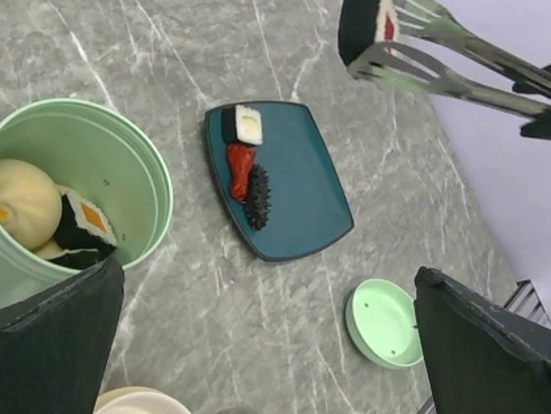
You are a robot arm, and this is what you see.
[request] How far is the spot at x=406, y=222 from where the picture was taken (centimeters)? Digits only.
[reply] 76
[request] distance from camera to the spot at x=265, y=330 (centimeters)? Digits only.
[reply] 52
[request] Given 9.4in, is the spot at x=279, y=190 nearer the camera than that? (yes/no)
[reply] No
